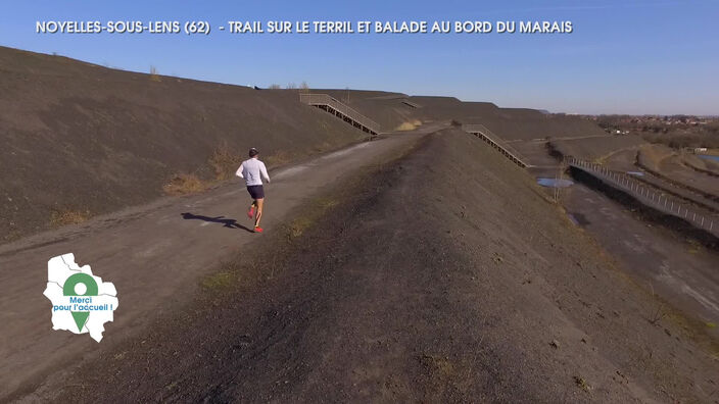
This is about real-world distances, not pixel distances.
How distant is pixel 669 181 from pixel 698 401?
183 ft

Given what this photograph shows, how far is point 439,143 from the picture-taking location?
104 ft

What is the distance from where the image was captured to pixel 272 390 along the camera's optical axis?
4500 millimetres

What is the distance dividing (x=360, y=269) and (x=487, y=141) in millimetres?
48443

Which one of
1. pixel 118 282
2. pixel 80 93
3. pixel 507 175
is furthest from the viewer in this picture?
pixel 507 175

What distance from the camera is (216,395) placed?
4.57 metres

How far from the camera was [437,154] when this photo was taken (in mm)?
25719

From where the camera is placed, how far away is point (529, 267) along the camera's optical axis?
1155 centimetres

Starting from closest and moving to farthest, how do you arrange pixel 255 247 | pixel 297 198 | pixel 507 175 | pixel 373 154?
pixel 255 247 → pixel 297 198 → pixel 373 154 → pixel 507 175

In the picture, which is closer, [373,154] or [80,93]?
[80,93]

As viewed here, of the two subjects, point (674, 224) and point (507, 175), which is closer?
point (674, 224)

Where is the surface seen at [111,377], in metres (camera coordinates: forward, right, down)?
(5.11, -3.09, 2.20)

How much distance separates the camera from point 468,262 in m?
8.63

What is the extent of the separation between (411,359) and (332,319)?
1.40 m

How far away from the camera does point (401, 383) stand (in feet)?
15.3

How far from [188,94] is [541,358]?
2672 cm

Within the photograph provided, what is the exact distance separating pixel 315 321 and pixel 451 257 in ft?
12.4

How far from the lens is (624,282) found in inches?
666

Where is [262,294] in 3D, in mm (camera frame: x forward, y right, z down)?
(7430, -1753, 1679)

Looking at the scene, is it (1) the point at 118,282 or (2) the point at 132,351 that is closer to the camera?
(2) the point at 132,351

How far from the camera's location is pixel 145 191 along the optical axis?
14.5 meters

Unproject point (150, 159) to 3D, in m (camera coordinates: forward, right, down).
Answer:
(16.98, -8.67, -1.76)

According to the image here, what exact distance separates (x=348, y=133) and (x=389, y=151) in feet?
36.2
